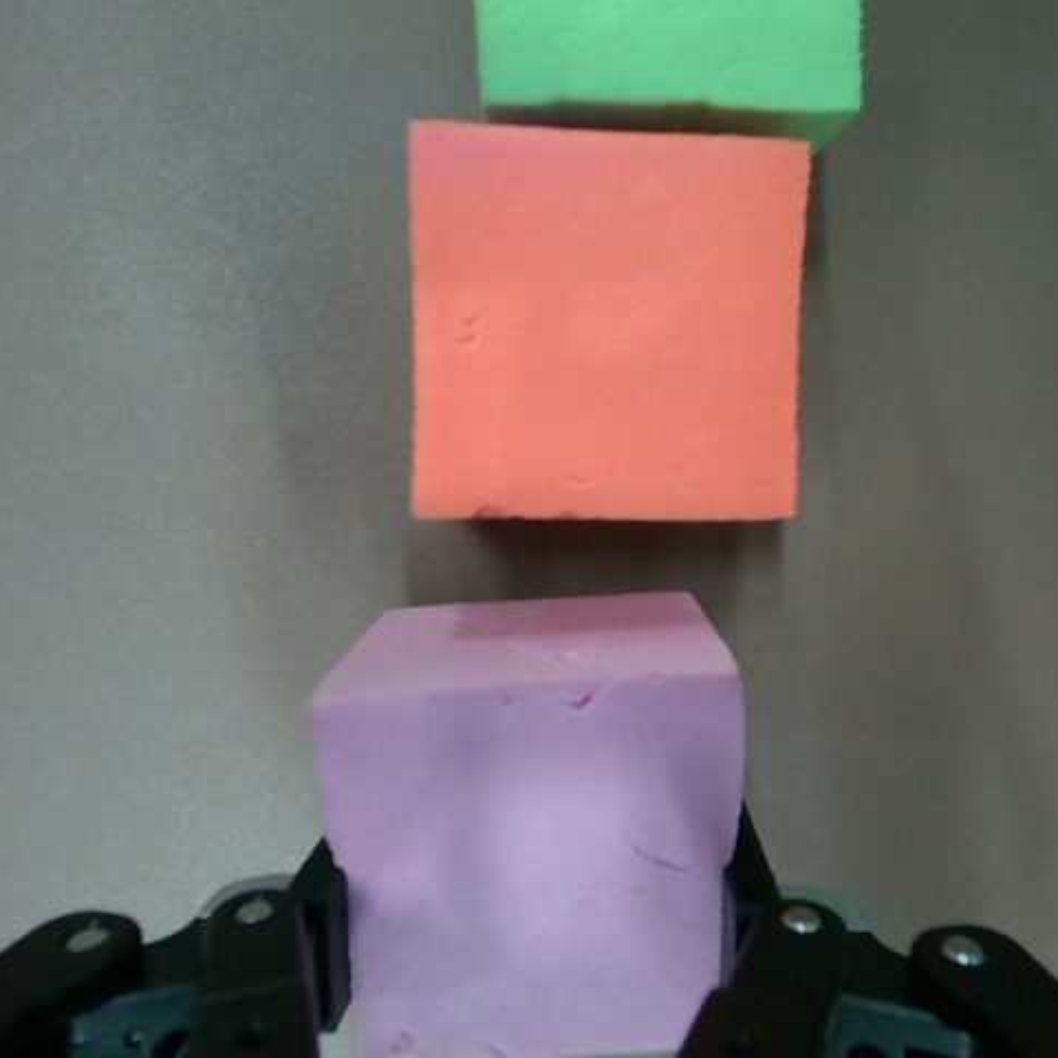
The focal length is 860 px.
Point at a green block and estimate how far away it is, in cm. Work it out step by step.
Position in the image: (666, 54)
Edges: (479, 74), (862, 74)
Apparent size = 862 - 479 = 383 px
Physical size ≈ 5.9 cm
Distance from the camera = focal length × physical size / apparent size = 860 × 5.9 / 383 = 13.2 cm
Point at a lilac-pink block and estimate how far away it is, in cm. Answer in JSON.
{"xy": [532, 838], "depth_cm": 12.2}
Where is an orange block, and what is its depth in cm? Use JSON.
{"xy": [607, 320], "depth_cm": 13.0}
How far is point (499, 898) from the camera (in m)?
0.123
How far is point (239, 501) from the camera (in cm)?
17.8
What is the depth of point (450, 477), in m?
0.130
